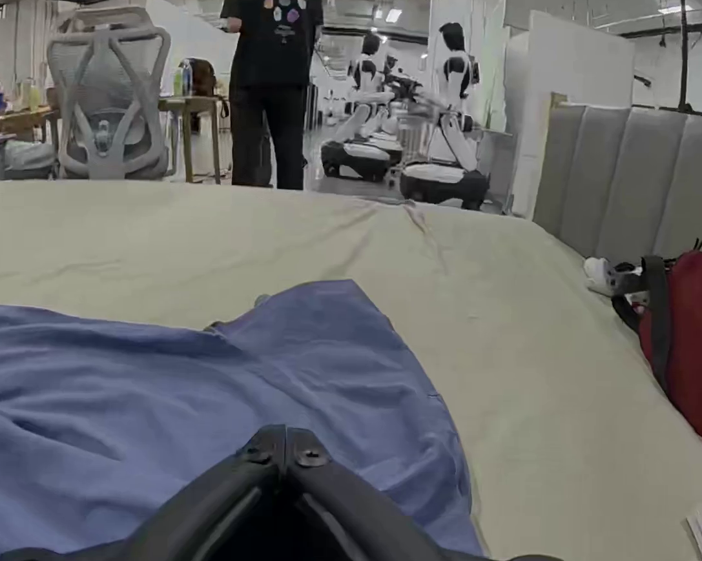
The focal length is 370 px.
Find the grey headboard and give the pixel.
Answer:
(681,176)

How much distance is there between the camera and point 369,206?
0.884 m

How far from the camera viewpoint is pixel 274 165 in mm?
1804

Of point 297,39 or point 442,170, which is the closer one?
point 297,39

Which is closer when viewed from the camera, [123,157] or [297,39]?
[123,157]

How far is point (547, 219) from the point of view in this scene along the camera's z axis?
0.882 m

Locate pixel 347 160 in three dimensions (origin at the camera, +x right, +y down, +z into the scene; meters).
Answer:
(-0.018, -1.193, 3.540)

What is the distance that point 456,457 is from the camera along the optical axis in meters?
0.245

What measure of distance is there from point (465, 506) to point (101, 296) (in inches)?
16.82

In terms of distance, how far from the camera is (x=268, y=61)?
146.7cm

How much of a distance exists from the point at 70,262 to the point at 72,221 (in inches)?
8.73

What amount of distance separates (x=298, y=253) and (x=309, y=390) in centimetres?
30.4

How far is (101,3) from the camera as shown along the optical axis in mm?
4371

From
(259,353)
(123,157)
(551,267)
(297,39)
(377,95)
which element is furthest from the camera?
(377,95)

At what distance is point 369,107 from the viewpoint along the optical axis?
3412 millimetres

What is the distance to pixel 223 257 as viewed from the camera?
51.6 cm

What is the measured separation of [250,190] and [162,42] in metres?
0.847

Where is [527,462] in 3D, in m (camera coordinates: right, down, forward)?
(0.145, 0.143, 0.253)
